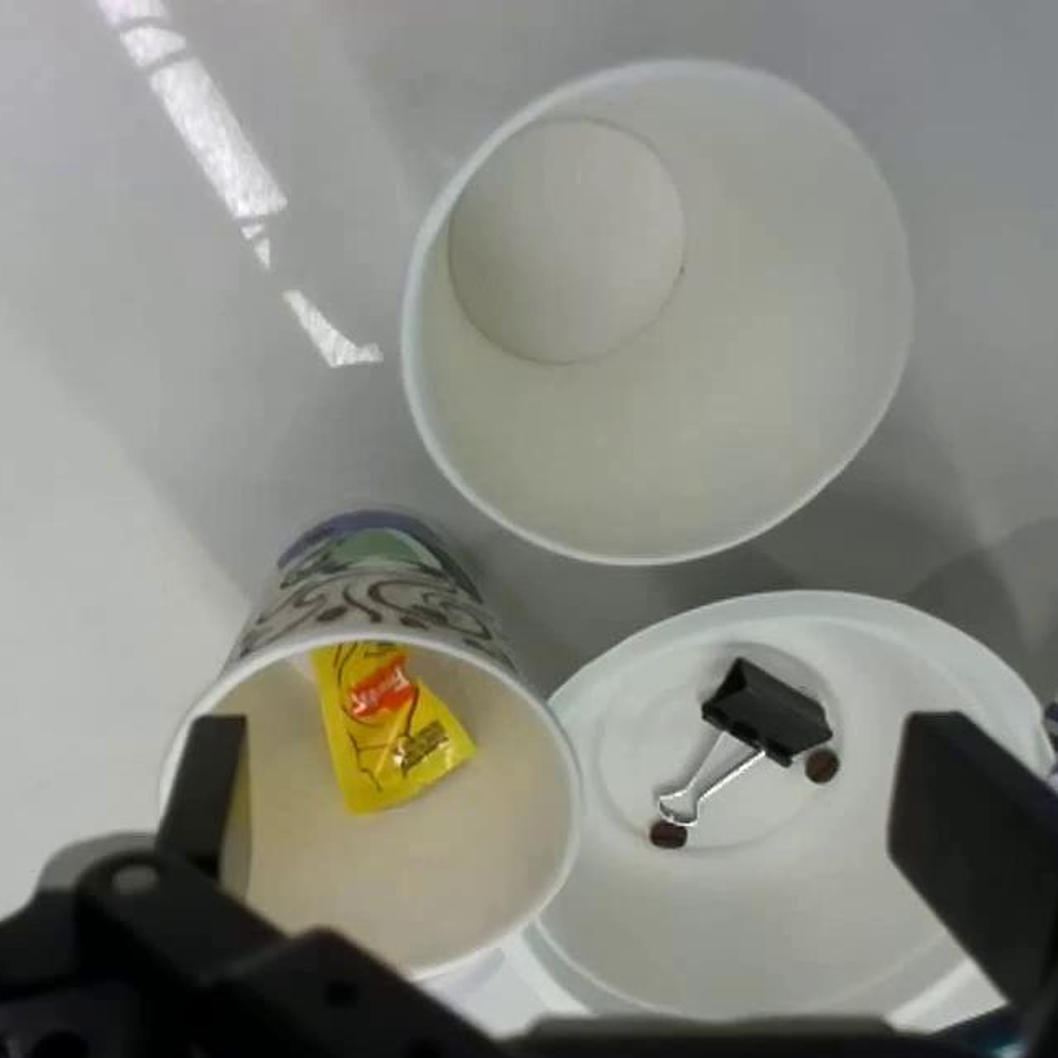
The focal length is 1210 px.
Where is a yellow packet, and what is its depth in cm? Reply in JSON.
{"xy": [385, 733], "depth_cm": 31.1}
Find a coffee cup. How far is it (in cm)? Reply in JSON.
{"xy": [426, 874], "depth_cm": 28.1}
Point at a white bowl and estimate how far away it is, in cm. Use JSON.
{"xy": [739, 945], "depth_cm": 37.0}
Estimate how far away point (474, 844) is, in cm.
28.0
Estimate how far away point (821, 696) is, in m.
0.356
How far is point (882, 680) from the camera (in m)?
0.342
